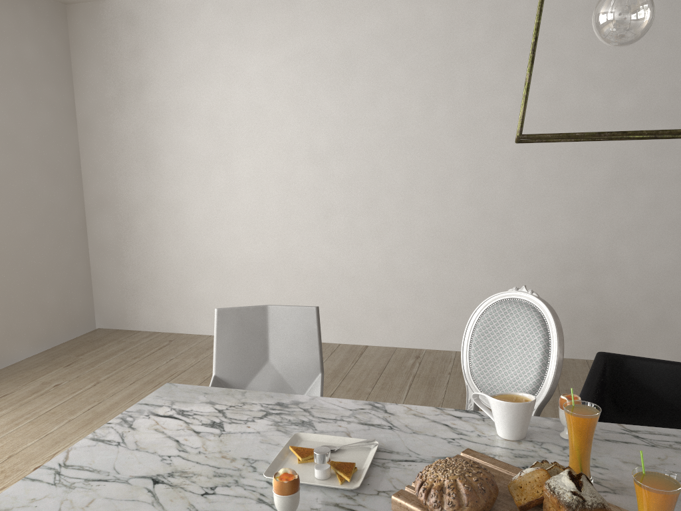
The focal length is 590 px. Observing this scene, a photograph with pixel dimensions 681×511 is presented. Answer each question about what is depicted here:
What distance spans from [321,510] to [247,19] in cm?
343

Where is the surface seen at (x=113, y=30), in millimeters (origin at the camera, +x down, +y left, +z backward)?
(-1568, 1586, -4119)

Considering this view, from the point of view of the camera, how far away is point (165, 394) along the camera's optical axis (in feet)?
5.63

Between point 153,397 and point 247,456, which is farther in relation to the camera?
point 153,397

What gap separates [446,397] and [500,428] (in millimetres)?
1740

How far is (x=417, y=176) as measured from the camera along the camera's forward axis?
3709 millimetres

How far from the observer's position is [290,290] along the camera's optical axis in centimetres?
407

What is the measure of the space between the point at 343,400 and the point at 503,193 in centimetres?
231

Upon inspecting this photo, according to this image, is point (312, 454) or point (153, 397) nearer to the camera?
point (312, 454)

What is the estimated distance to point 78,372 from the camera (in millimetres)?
3600

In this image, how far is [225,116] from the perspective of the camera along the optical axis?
4.00m

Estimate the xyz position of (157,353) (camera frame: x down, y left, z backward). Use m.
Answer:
(0.65, 1.22, -3.92)

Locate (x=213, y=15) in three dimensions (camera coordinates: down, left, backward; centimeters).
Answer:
(-159, 84, -390)

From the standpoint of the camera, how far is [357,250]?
3.89m

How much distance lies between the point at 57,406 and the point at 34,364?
0.83 metres

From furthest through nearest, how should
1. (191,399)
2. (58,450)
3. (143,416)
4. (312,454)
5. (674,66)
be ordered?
(674,66) > (58,450) > (191,399) > (143,416) > (312,454)

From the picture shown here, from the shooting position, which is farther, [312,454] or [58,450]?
[58,450]

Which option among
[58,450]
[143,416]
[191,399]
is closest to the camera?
[143,416]

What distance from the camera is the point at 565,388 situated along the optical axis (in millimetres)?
3165

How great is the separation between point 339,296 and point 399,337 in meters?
0.48

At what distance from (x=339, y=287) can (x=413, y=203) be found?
0.76m

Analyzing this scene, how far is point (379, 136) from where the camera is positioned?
3.73 meters

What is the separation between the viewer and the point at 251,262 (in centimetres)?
412
